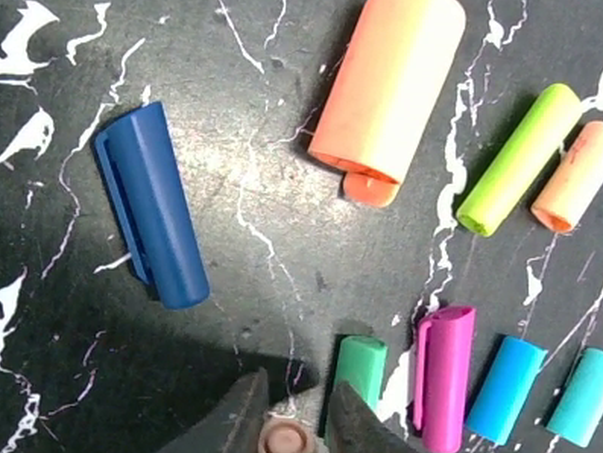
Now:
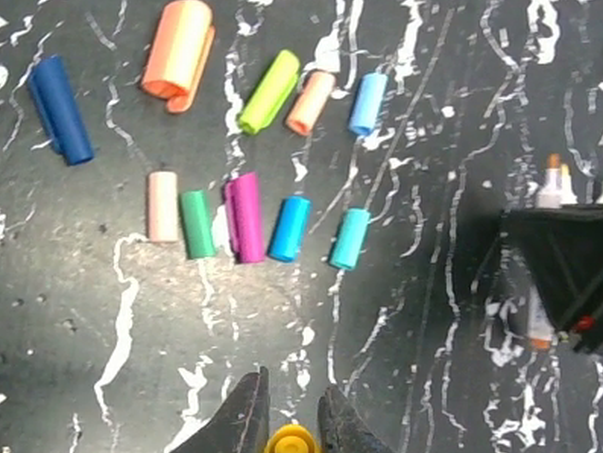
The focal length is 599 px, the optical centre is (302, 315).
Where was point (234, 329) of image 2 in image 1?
out of view
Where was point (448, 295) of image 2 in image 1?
out of view
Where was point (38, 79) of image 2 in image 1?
[114, 146]
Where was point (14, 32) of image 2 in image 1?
[72, 38]
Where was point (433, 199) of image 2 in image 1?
out of view
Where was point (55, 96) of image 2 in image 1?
[147, 186]
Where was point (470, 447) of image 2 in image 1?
out of view
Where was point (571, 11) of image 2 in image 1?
out of view
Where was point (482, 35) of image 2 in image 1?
out of view
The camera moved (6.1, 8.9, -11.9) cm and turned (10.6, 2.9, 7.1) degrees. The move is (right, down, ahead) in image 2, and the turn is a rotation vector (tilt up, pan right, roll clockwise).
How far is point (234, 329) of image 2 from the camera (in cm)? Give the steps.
Same point in image 1: out of view, so can't triangulate
Depth ≈ 28.7 cm
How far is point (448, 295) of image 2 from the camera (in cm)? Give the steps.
Same point in image 1: out of view, so can't triangulate
Depth ≈ 34.3 cm
